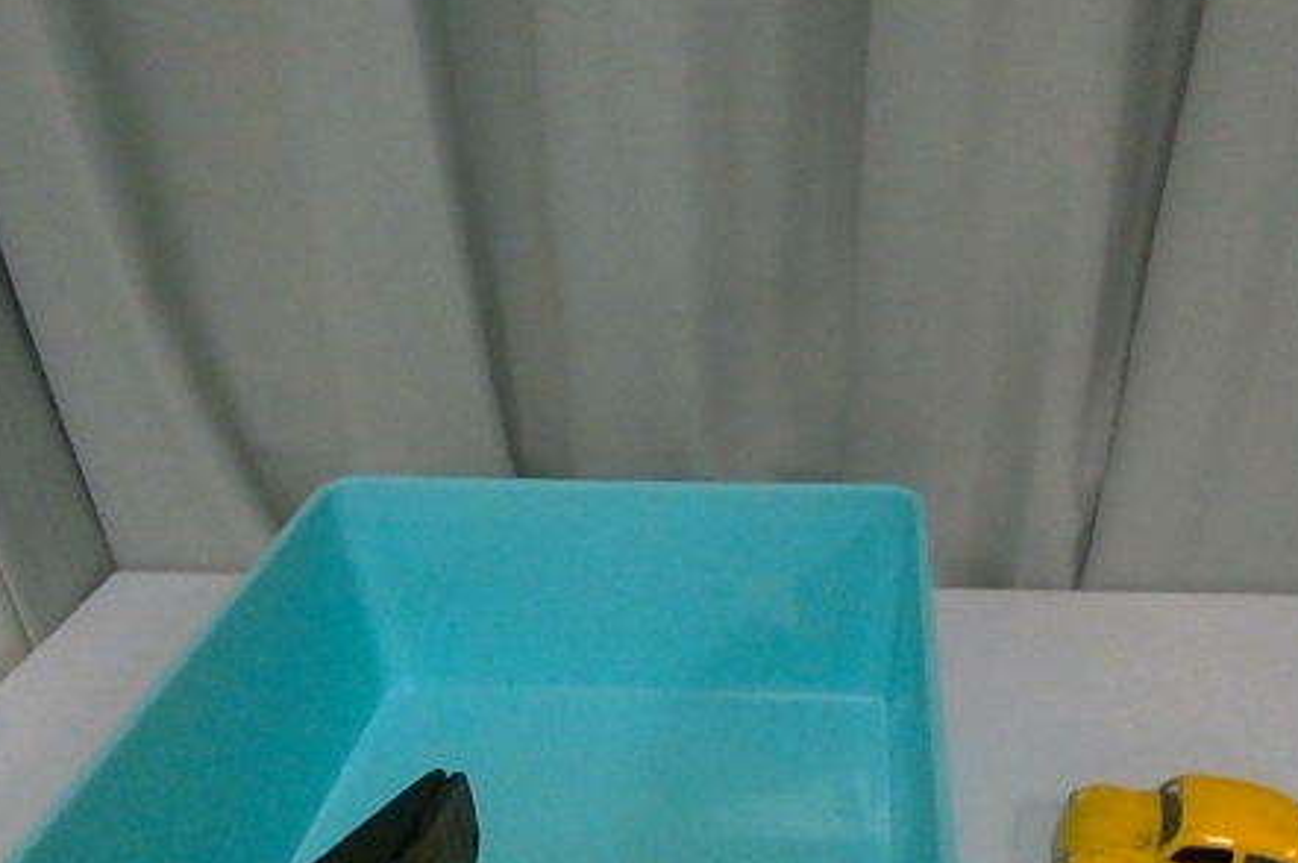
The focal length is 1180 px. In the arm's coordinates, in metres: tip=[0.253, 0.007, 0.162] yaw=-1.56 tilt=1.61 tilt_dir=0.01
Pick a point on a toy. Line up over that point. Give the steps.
Toy: pixel (1211, 858)
Where the gripper would land: below the picture
Error right in the picture: about 0.128 m
Error up in the picture: about 0.220 m
Picture right, in the arm's axes = (cos(yaw), sin(yaw)) = (cos(-1.56), sin(-1.56)) = (0.011, -1.000)
Picture up, in the arm's axes = (-sin(yaw), cos(yaw)) = (1.000, 0.011)
Move = error right * picture right + error up * picture up = 0.128 * (0.011, -1.000) + 0.220 * (1.000, 0.011) = (0.221, -0.126) m
Target = tip + move = (0.253, 0.007) + (0.221, -0.126) = (0.474, -0.119) m
Distance to move = sqrt(0.221^2 + (-0.126)^2) = 0.254 m
Lined up to begin with (within 0.02 m)? 0.254 >= 0.02, so no
